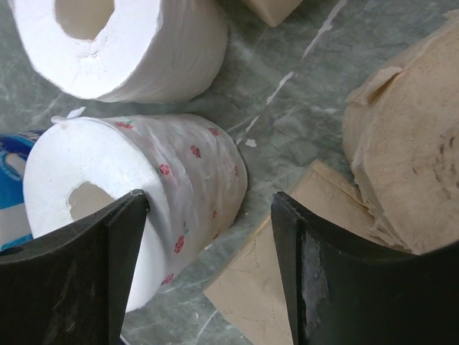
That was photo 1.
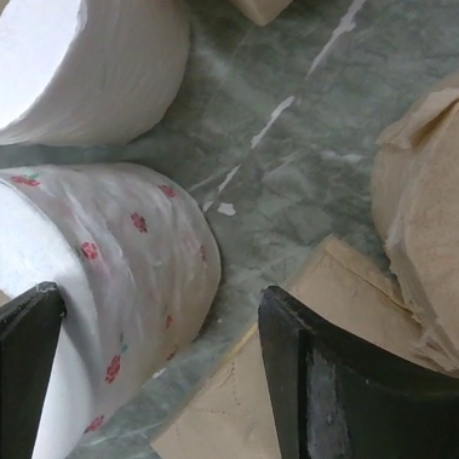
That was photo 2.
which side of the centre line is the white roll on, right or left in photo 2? left
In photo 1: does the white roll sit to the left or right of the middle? left
